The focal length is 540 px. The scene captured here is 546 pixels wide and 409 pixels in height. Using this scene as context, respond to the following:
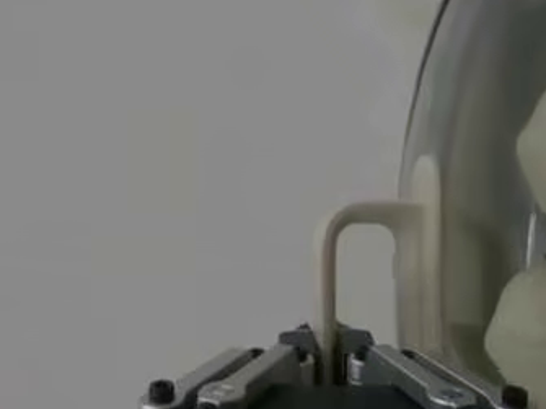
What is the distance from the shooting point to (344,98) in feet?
1.92

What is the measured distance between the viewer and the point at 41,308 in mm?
569

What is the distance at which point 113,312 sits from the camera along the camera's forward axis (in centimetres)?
55.8

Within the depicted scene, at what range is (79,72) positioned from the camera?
0.60m

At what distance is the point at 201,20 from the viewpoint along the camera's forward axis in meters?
0.61

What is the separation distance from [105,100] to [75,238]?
0.501 ft

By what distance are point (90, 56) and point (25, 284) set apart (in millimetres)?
256

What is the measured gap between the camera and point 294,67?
23.36 inches

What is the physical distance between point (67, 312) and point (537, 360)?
47.6 centimetres

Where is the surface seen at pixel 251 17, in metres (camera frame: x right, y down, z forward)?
(-0.023, -0.210, 0.608)

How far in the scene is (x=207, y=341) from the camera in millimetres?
535

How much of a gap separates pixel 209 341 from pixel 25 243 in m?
0.23

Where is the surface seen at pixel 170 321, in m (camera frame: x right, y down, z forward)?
(-0.103, 0.118, 0.546)

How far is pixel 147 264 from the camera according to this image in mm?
554

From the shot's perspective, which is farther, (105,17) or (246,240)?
(105,17)

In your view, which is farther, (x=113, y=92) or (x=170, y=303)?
(x=113, y=92)

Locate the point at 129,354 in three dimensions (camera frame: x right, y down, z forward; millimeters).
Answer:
(-146, 153, 555)

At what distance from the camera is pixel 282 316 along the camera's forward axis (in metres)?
0.53

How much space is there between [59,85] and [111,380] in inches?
12.69

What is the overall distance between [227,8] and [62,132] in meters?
0.23
